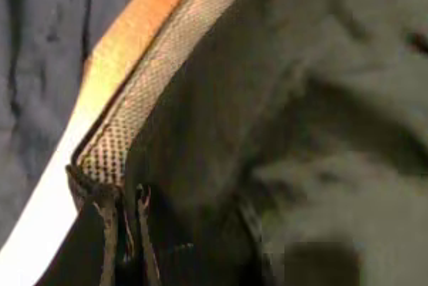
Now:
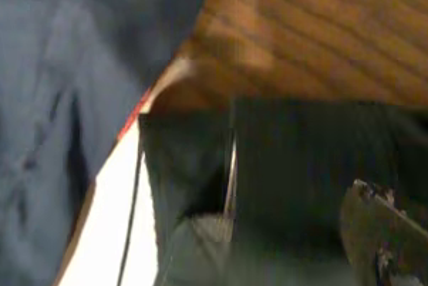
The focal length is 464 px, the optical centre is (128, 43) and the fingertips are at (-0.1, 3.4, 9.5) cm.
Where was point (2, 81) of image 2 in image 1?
out of view
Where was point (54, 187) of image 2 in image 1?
[70, 58]
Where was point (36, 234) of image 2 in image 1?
[52, 98]
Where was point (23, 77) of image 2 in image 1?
out of view
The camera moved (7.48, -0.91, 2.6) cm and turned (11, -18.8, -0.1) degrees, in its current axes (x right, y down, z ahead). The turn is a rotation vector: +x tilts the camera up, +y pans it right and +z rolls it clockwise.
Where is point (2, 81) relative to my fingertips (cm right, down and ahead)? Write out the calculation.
Same point in image 1: out of view, so can't triangulate
Depth by eye ~ 17.9 cm
Right of the camera = (x - centre x) * depth / focal length = (2 - 128) * 17.9 / 464 = -4.9 cm
Down from the camera = (y - centre y) * depth / focal length = (81 - 43) * 17.9 / 464 = 1.5 cm
From the fingertips = (right, down, depth) - fingertips = (-4.9, 1.5, 17.9) - (-0.1, 3.4, 9.5) = (-4.8, -1.9, 8.4) cm
Between the fingers? no
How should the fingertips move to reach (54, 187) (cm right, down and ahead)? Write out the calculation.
Same point in image 1: (70, 58)
Lens distortion: small
Without the rotation = (70, 58) rotated by (-11, 18.8, 0.1) degrees = (225, 151)
Disparity in x = 225 - 54 = 171 px
Pixels from centre = 225 - 128 = 97 px
Depth = (focal length * move right - pixels from centre * move ahead) / disparity = (464 * 7.48 - 97 * 2.6) / 171 = (3470.72 - 252.2) / 171 = 3218.52 / 171 = 18.8 cm
Right of the camera = (x - centre x) * depth / focal length = (54 - 128) * 18.8 / 464 = -3.0 cm
Down from the camera = (y - centre y) * depth / focal length = (187 - 43) * 18.8 / 464 = 5.8 cm
From the fingertips = (right, down, depth) - fingertips = (-3.0, 5.8, 18.8) - (-0.1, 3.4, 9.5) = (-2.9, 2.4, 9.3) cm
Between the fingers? no
